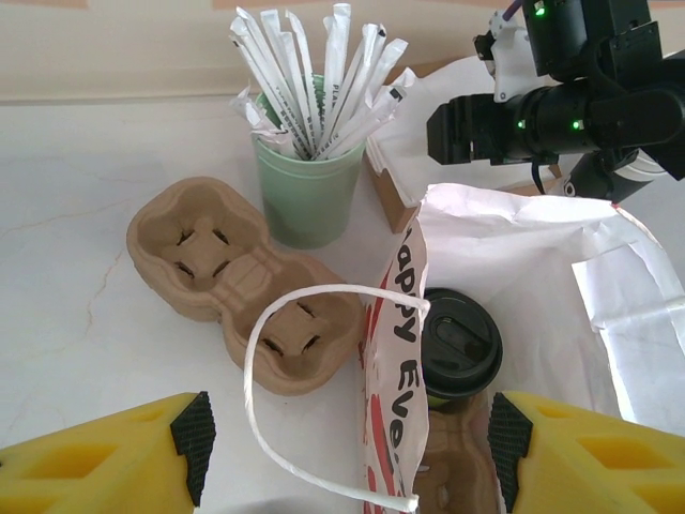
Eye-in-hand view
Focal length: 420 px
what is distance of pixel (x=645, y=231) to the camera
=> approx. 0.23 m
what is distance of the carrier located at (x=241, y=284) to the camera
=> approx. 0.35 m
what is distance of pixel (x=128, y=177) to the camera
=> approx. 0.50 m
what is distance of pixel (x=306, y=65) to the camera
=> approx. 0.38 m
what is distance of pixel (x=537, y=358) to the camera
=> approx. 0.31 m
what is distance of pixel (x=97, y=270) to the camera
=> approx. 0.45 m
